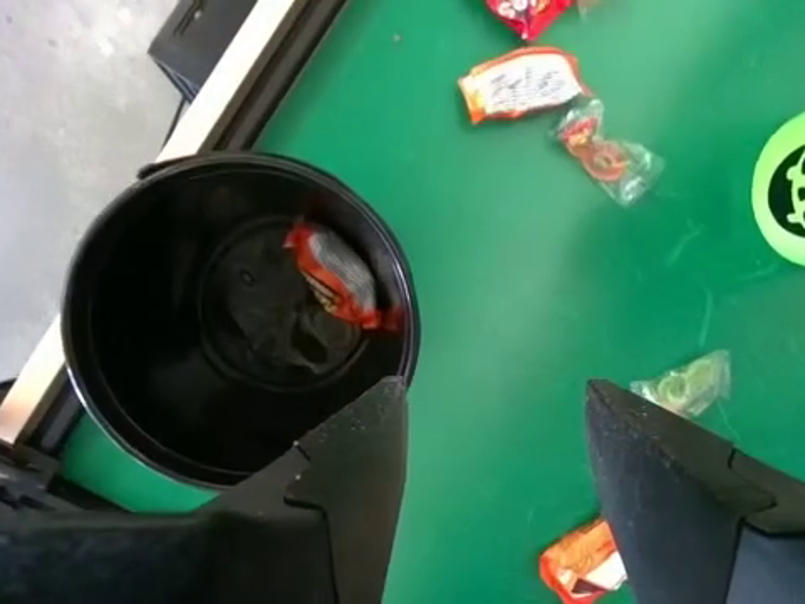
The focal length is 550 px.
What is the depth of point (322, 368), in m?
0.34
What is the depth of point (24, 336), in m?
1.08
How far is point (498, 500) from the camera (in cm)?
37.6
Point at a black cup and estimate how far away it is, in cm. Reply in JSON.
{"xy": [203, 391], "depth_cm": 31.0}
